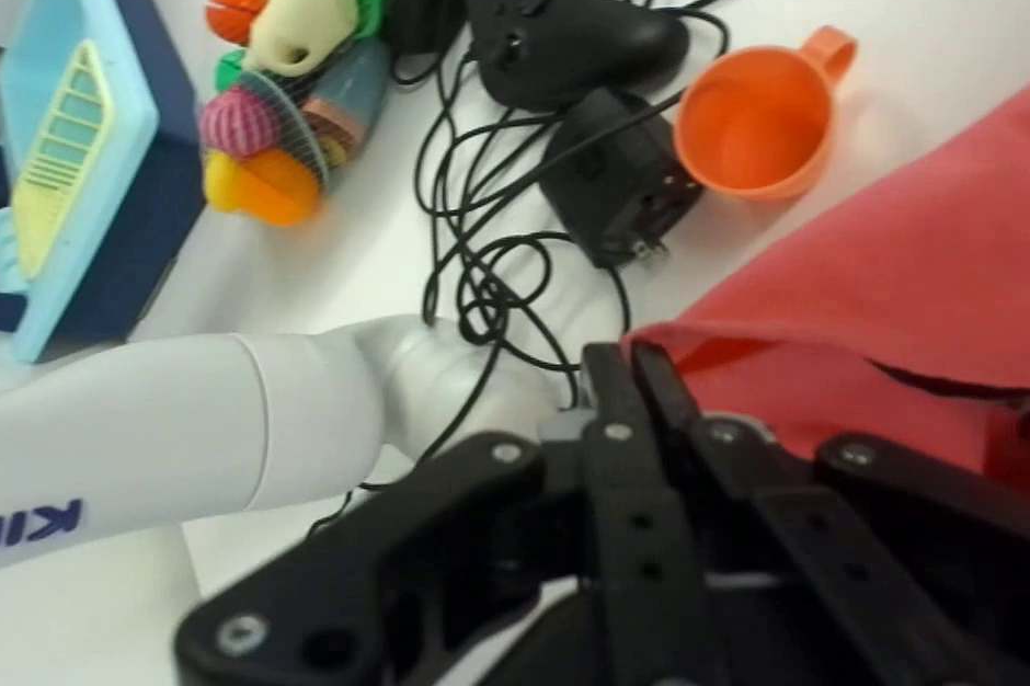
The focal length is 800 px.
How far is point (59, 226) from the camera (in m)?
0.638
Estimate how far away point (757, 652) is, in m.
0.085
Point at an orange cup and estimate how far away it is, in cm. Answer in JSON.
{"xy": [754, 128], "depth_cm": 33.3}
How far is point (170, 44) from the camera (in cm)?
78.0
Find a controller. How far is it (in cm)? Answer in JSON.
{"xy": [569, 41], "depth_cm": 38.3}
